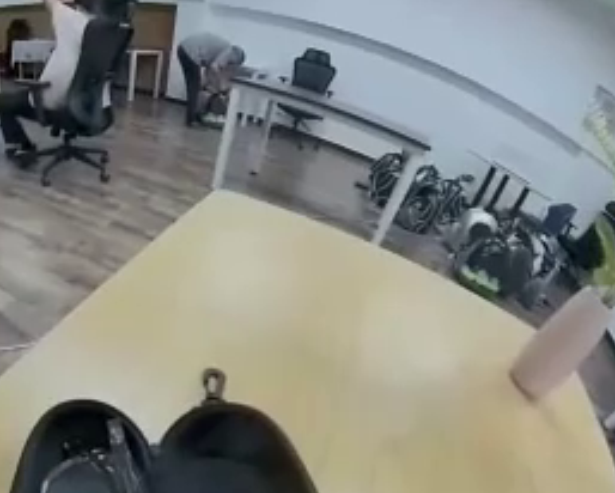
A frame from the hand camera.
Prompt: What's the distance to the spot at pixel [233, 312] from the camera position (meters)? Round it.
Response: approximately 0.3 m

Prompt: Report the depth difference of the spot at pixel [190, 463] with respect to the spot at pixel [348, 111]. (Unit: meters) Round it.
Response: approximately -2.2 m

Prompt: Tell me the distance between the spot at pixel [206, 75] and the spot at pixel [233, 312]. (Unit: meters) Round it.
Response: approximately 4.5 m

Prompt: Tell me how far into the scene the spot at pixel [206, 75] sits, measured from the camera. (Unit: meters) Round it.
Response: approximately 4.2 m

